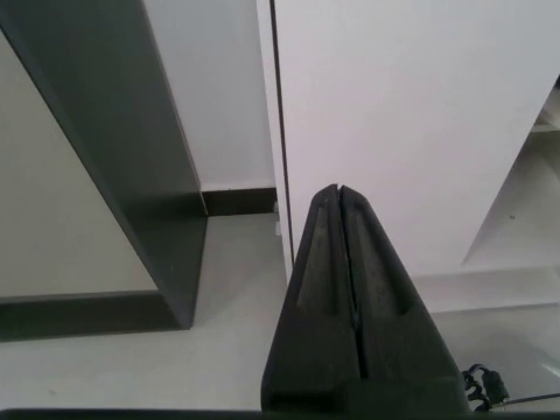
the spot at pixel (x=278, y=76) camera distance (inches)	11.9
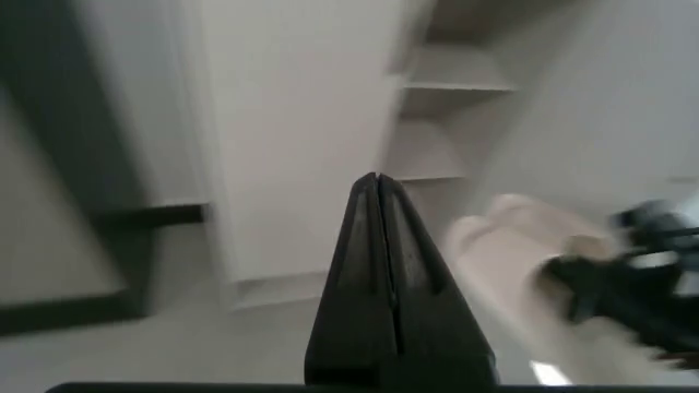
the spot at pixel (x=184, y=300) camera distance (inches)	31.5
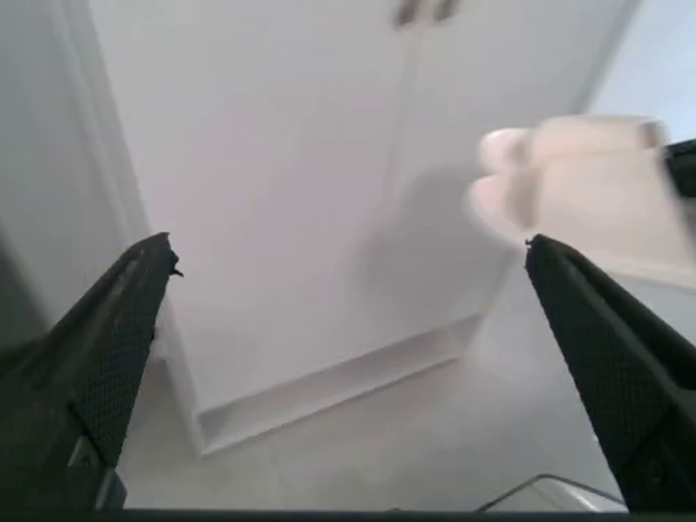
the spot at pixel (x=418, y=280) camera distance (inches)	23.2
